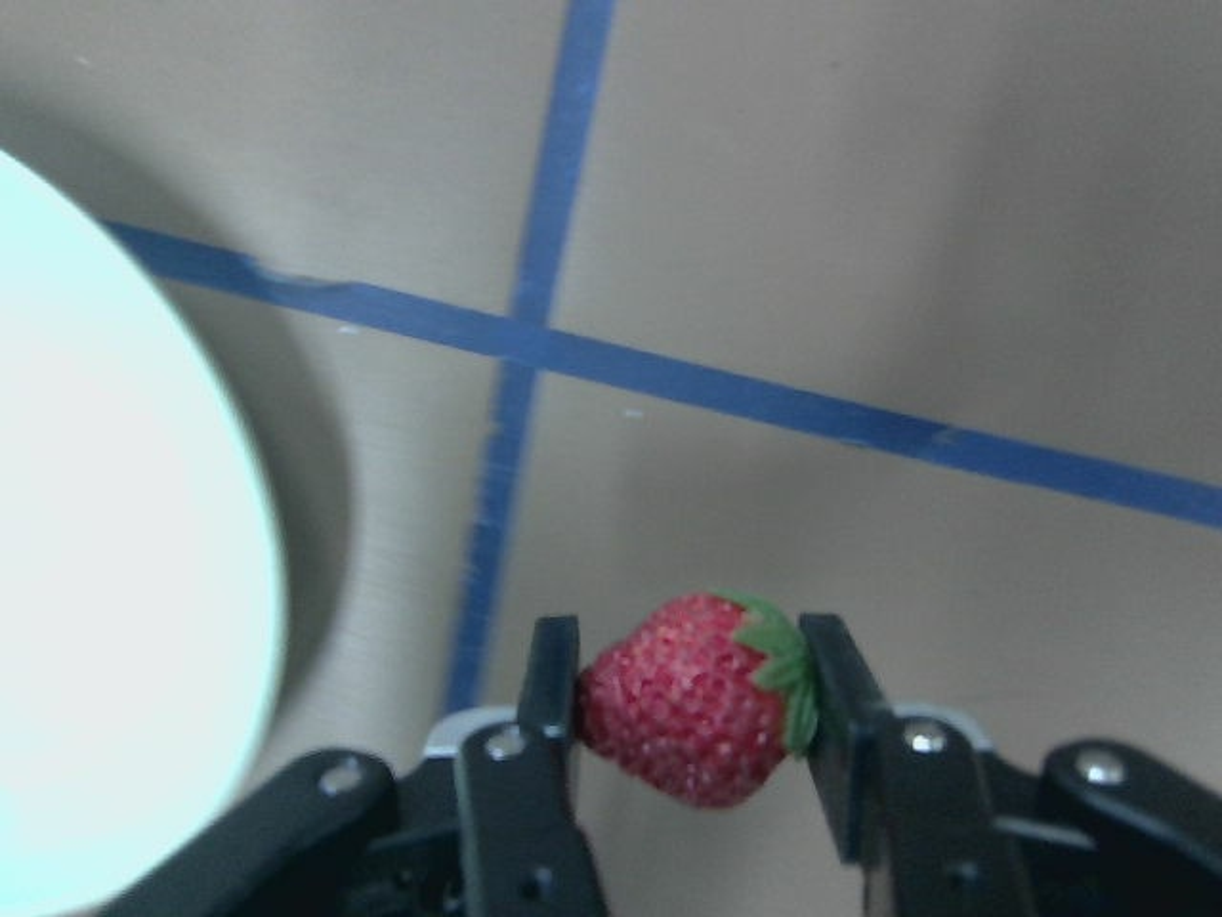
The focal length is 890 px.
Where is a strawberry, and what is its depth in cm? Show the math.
Position in the image: (697, 705)
Edges: (621, 766), (797, 628)
Size in the image = √((797 - 621)² + (766 - 628)²) = 224 px
Real size ≈ 3.5 cm
Depth = focal length · real size / size in the image = 890 · 3.5 / 224 = 13.9 cm
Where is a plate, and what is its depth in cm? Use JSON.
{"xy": [142, 572], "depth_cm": 21.6}
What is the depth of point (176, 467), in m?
0.21
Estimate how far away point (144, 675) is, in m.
0.22
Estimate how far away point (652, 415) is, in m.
0.21
